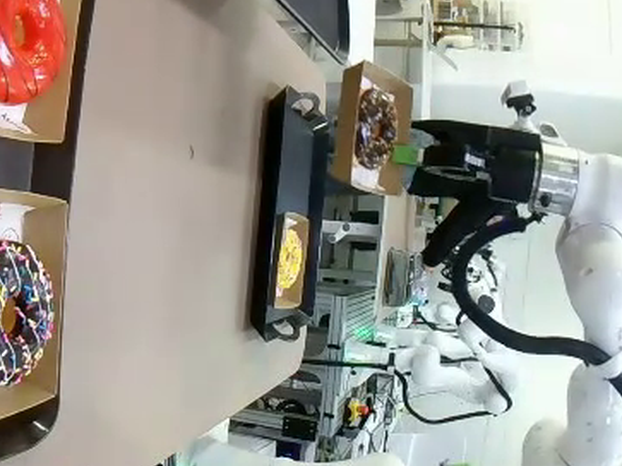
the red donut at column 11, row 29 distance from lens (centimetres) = 33.4
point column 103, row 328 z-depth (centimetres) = 53.0
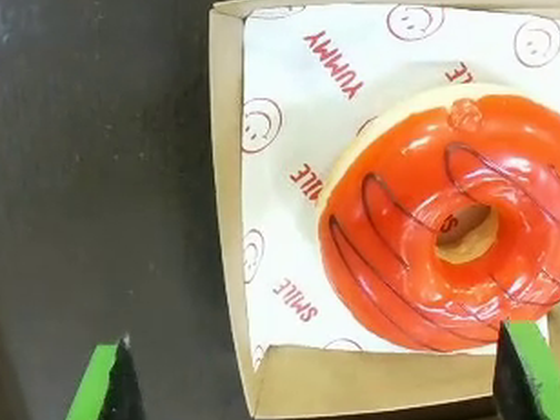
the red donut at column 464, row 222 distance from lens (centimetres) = 20.1
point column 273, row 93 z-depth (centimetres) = 19.3
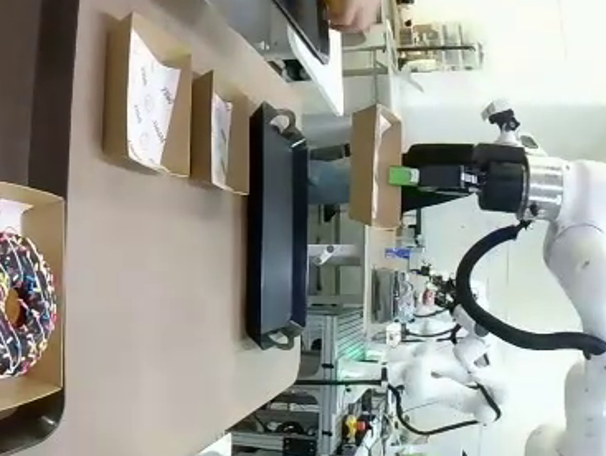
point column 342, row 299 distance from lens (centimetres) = 278.9
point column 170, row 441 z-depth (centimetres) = 64.2
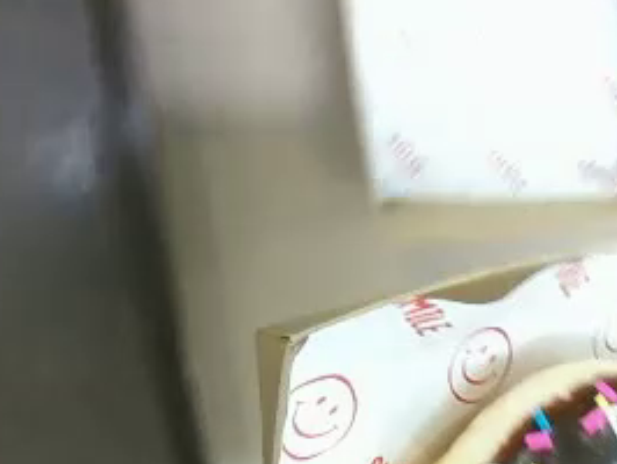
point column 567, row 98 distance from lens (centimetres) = 35.4
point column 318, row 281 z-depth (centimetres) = 35.7
